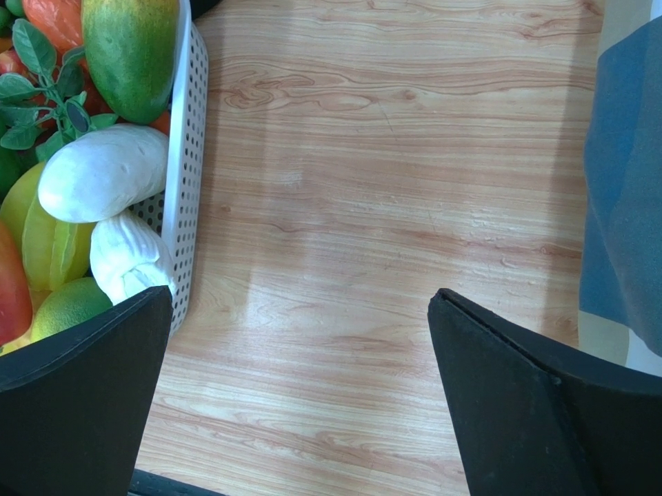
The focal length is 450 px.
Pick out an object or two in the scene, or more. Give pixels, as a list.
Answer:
- perforated tray wall (186, 156)

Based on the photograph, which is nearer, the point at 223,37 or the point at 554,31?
the point at 554,31

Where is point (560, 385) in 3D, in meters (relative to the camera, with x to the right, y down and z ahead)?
(0.038, 0.023, 0.077)

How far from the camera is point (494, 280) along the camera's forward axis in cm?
35.4

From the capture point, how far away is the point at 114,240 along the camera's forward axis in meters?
0.254

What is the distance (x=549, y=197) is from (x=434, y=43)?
0.150 meters

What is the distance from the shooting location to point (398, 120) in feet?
1.198

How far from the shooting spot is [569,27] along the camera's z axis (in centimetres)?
34.0

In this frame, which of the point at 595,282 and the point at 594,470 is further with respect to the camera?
the point at 595,282

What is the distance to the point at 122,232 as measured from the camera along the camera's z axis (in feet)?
0.857

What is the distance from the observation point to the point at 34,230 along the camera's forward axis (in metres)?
0.283

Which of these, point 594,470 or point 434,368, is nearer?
point 594,470

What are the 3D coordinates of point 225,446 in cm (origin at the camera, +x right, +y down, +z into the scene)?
(-9.6, 18.2, 39.9)

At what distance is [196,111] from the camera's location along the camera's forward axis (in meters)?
0.355

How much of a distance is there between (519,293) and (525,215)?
2.33 inches

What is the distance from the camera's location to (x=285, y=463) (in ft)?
1.276

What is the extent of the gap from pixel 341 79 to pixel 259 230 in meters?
0.146

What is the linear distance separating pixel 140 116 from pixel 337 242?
7.09 inches
